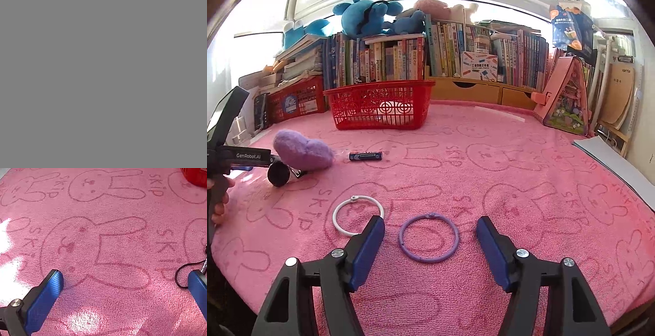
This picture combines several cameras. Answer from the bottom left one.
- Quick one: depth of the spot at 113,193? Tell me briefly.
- The depth of the spot at 113,193 is 0.169 metres.
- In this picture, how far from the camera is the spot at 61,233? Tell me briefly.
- The camera depth at the spot at 61,233 is 0.147 metres.
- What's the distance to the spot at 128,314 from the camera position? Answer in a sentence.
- The distance from the camera to the spot at 128,314 comes out to 0.103 metres.
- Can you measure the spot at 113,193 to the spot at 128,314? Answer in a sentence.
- The real-world distance between the spot at 113,193 and the spot at 128,314 is approximately 0.134 metres.
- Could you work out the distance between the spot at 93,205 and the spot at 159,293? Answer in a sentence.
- The distance from the spot at 93,205 to the spot at 159,293 is 0.115 metres.
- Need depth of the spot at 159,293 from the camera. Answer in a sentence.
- The distance from the camera to the spot at 159,293 is 0.107 metres.
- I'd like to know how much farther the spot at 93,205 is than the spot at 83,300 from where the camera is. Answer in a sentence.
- The range offset of the spot at 93,205 beyond the spot at 83,300 is 0.051 metres.
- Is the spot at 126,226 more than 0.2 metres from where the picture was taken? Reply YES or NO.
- NO.
